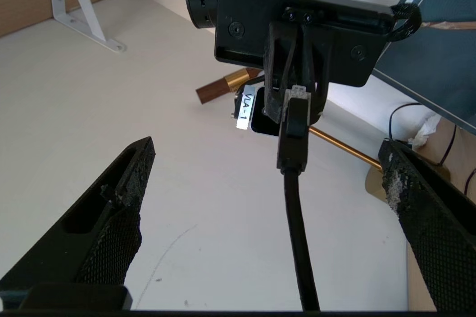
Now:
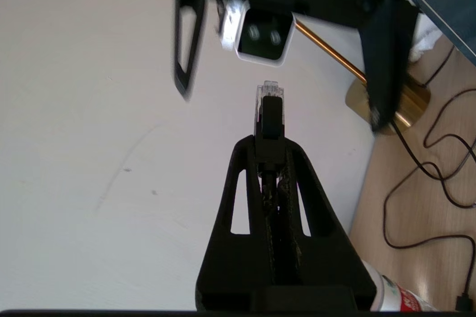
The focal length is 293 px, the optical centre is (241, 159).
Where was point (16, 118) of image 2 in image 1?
hidden
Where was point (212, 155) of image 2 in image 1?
[243, 256]
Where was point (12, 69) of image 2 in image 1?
[57, 191]
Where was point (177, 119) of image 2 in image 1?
[205, 223]
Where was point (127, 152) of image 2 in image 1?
[158, 260]
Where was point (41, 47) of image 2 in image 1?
[83, 170]
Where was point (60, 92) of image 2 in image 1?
hidden
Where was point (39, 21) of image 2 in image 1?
[84, 149]
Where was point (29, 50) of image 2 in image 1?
[74, 173]
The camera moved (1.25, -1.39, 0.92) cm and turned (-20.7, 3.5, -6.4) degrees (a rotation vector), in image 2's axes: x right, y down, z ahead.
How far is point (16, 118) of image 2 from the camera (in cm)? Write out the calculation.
In image 1: hidden, so can't triangulate
Depth ≈ 35.3 cm
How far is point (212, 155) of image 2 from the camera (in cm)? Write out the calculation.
In image 1: (243, 256)
Lens distortion: small
Corrected for the turn = (243, 256) rotated by (20.7, -3.5, 6.4) degrees = (221, 146)
Disparity in x = 221 - 212 = 9 px, too small to triangulate
Depth ≈ 44.8 cm
